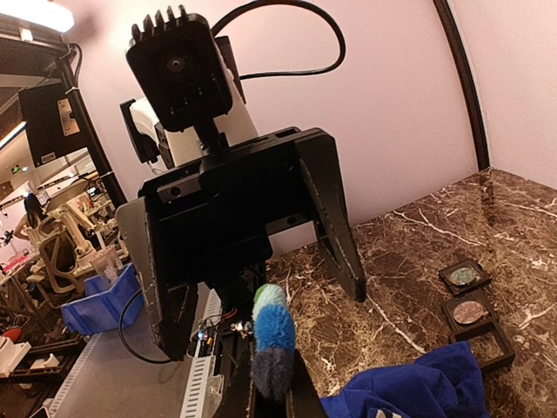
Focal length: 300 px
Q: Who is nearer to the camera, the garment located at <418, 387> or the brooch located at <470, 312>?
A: The nearer one is the garment.
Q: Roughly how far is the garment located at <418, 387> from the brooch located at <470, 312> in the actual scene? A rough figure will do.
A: Straight line: 20 cm.
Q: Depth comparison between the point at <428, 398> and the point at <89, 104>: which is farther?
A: The point at <89, 104>, by depth.
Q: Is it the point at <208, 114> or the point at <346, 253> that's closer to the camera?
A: The closer one is the point at <346, 253>.
